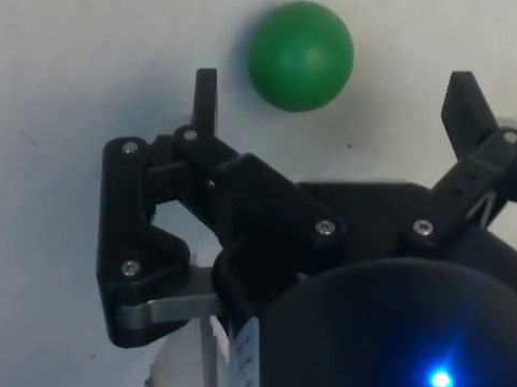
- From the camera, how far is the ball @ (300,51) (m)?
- About 0.248 m.
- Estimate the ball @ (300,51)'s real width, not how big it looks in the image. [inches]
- About 1.6 in.
